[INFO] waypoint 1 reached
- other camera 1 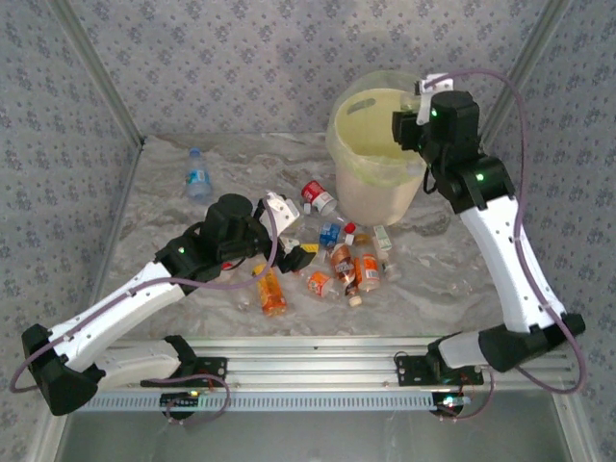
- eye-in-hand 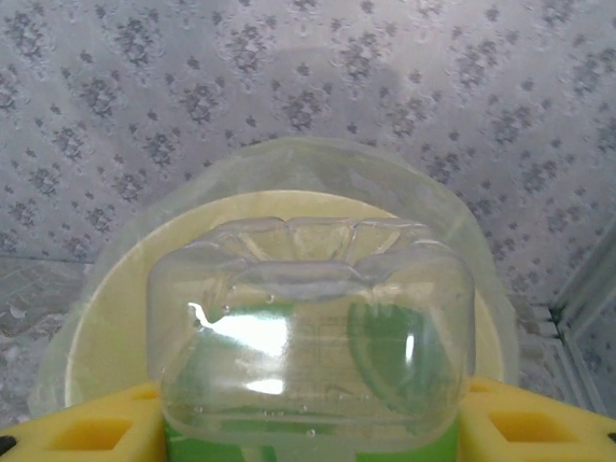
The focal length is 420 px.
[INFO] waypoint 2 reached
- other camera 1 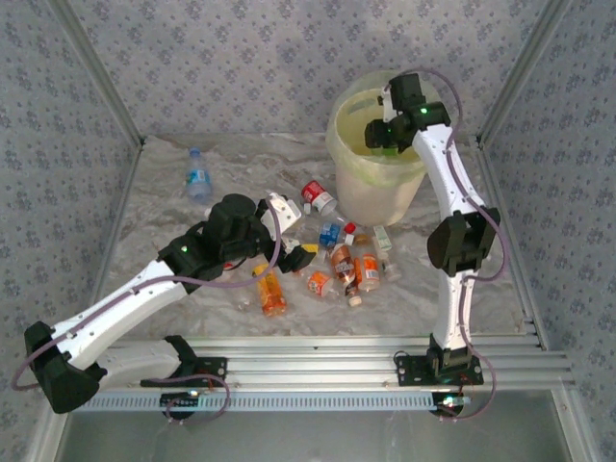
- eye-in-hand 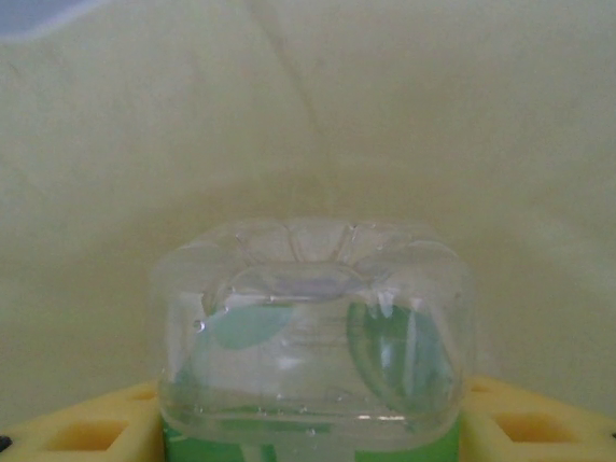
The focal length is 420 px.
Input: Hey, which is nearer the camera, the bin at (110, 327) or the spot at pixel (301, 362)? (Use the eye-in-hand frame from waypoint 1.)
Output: The nearer one is the spot at pixel (301, 362).
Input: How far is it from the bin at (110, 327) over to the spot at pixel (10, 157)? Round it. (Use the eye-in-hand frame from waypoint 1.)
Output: Just about 16 in.
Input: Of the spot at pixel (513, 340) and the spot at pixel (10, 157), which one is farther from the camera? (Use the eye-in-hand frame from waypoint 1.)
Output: It's the spot at pixel (10, 157).
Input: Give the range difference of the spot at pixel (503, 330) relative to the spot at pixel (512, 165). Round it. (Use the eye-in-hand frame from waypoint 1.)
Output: Something like -9 in.
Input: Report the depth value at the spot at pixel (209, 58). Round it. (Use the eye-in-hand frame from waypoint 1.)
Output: 17 in.
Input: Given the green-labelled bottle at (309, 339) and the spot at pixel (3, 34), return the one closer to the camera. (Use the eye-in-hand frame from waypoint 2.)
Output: The green-labelled bottle at (309, 339), I think.
